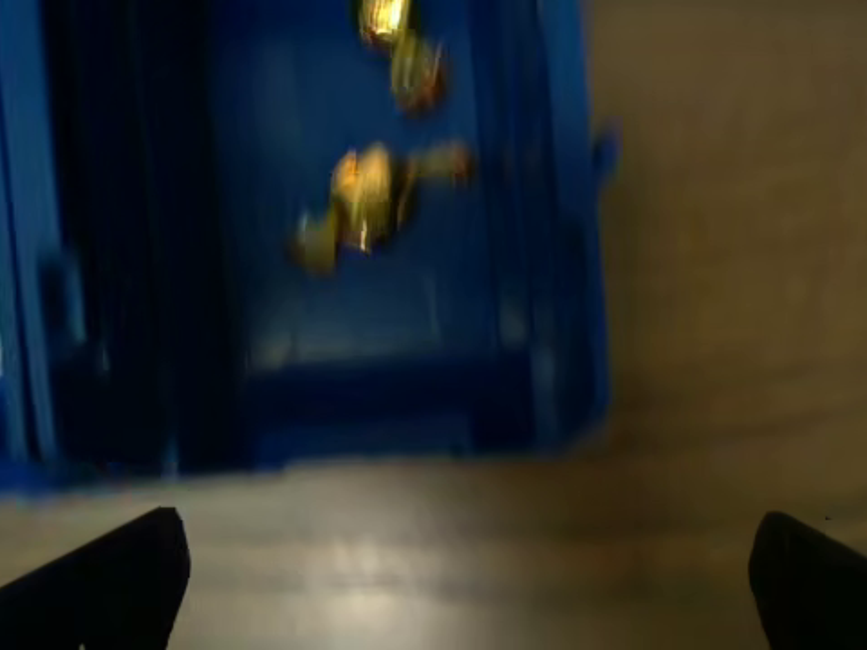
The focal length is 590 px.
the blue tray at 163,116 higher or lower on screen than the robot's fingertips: higher
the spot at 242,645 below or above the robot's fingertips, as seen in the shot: below
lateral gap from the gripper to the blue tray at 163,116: left by 0.078 metres
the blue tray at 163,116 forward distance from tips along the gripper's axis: 0.076 metres
